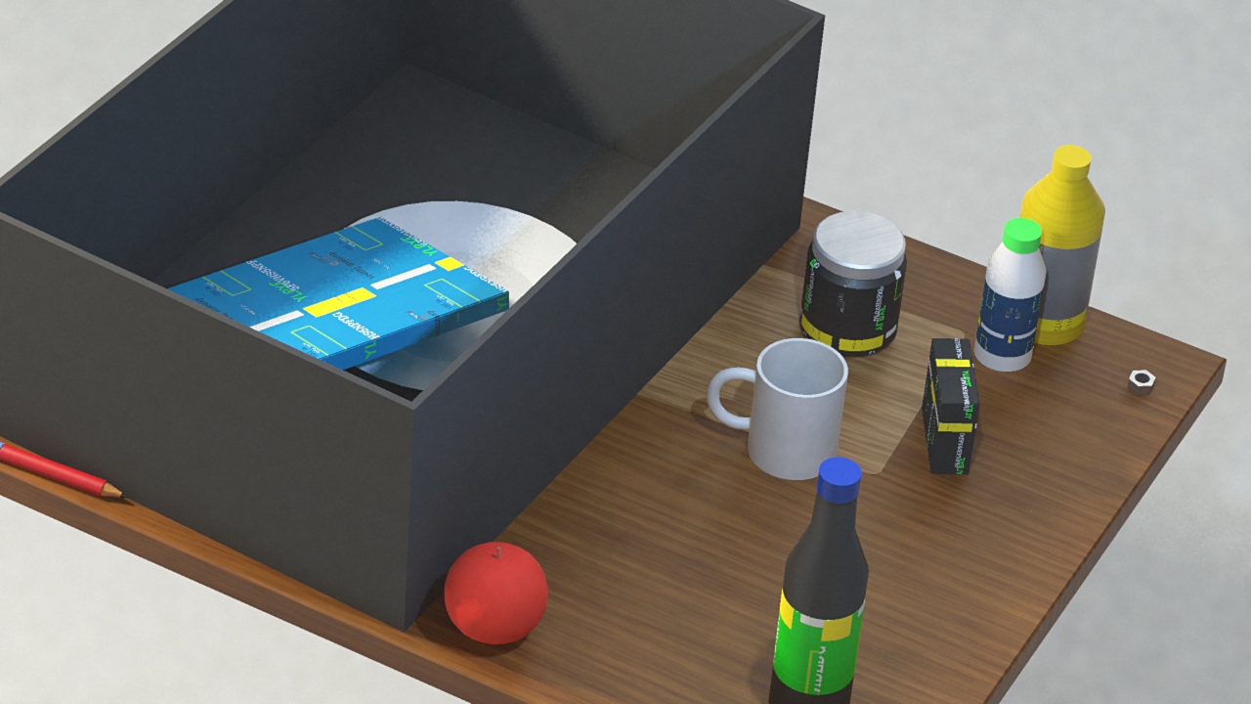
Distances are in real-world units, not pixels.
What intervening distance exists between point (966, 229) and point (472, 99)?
4.735 feet

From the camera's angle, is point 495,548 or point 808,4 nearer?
point 495,548

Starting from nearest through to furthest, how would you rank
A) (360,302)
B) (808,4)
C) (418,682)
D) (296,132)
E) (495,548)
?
(495,548)
(360,302)
(296,132)
(418,682)
(808,4)

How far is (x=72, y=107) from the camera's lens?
5.003 metres

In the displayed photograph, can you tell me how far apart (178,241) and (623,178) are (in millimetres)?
392

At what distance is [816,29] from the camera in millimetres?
3352

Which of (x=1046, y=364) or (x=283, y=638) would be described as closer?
(x=1046, y=364)

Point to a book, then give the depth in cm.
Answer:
(351, 293), 329.7 cm

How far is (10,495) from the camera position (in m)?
3.212

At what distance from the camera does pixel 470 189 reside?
11.494 feet

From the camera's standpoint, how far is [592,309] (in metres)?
3.169

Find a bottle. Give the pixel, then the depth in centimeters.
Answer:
(822, 597), 295.3 centimeters

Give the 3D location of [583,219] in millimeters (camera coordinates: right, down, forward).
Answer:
(-35, -111, 3482)

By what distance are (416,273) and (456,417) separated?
33.0 cm

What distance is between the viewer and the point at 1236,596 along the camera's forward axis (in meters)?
4.477

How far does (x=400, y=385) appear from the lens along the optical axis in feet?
10.837

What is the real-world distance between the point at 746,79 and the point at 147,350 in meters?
0.619

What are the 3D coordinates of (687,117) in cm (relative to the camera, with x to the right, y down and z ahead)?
(5.2, -19.7, 349.0)

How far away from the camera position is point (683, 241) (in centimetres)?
327.8
